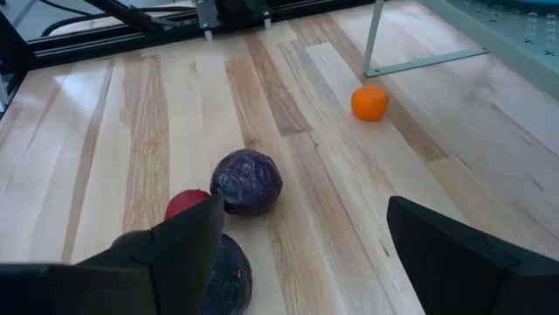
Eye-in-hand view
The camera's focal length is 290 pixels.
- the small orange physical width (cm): 4.1
